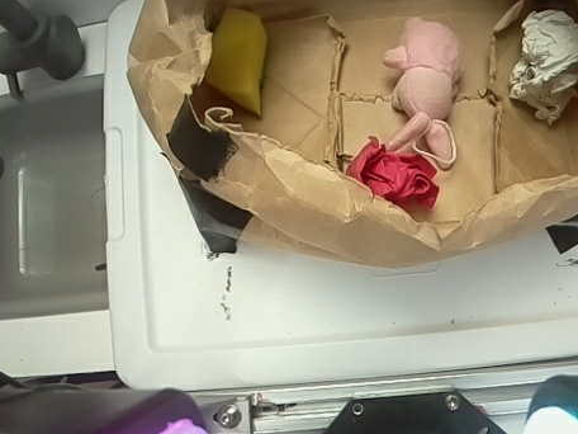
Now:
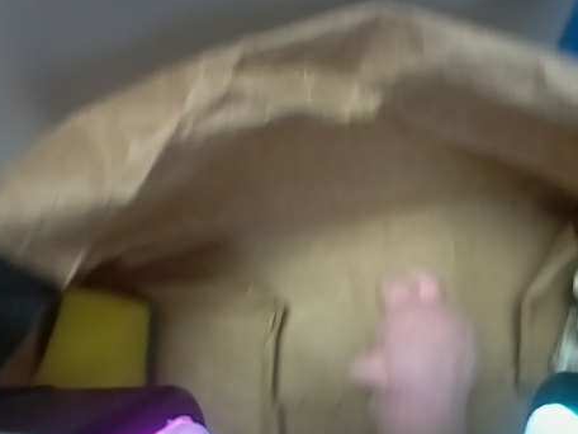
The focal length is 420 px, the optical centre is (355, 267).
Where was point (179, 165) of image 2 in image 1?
out of view
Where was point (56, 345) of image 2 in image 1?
[220, 31]
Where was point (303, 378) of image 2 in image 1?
[355, 83]
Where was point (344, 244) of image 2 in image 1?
[385, 12]
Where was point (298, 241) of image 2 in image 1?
[357, 9]
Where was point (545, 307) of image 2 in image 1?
[508, 53]
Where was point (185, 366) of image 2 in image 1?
[284, 72]
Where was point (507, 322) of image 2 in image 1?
[484, 62]
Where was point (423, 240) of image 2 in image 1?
[434, 13]
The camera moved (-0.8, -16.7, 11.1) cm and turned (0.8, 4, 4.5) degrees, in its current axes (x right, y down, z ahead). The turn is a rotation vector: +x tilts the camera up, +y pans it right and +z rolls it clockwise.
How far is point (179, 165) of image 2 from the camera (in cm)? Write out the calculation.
In image 1: out of view, so can't triangulate
Depth by eye ≈ 9.3 cm
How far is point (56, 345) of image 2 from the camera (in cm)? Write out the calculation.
In image 1: (220, 31)
Lens distortion: too large to triangulate
Depth by eye ≈ 14.4 cm
